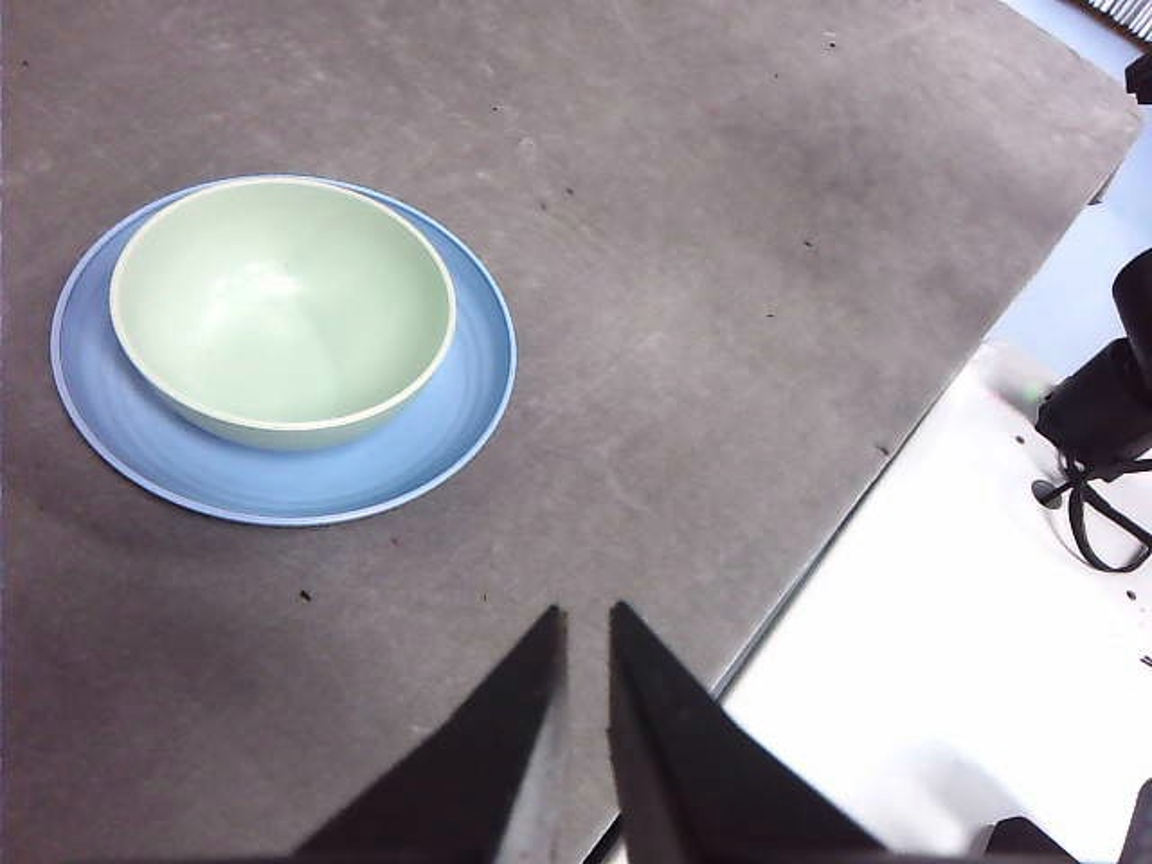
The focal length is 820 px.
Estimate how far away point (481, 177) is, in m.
0.500
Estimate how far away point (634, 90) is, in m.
0.589
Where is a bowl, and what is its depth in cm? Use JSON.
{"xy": [285, 306], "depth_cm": 40.7}
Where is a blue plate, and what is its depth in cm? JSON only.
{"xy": [209, 476], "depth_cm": 35.1}
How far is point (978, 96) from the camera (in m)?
0.722
